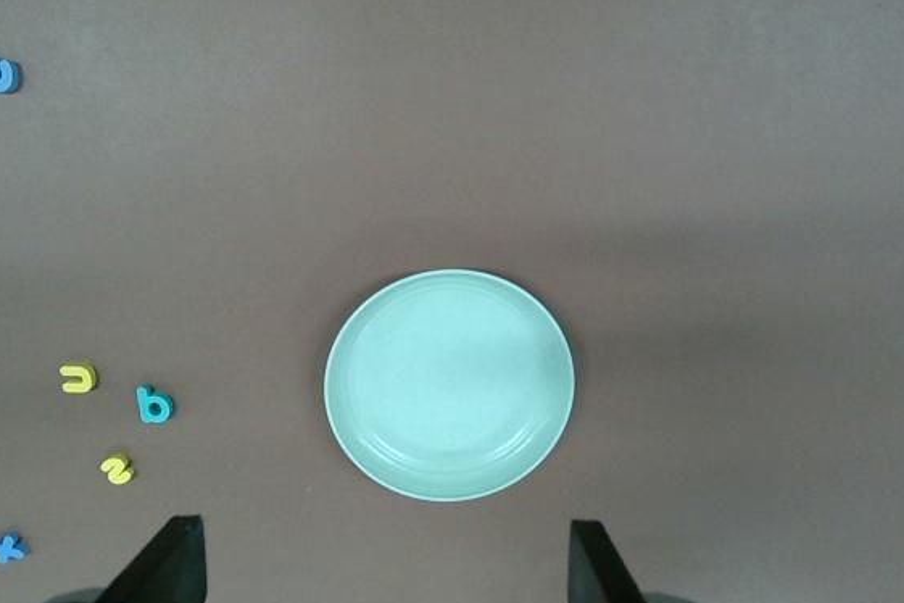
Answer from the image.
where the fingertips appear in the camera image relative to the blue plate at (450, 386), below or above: below
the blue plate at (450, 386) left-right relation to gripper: right
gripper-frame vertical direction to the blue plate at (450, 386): down
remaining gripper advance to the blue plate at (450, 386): 35.0 cm
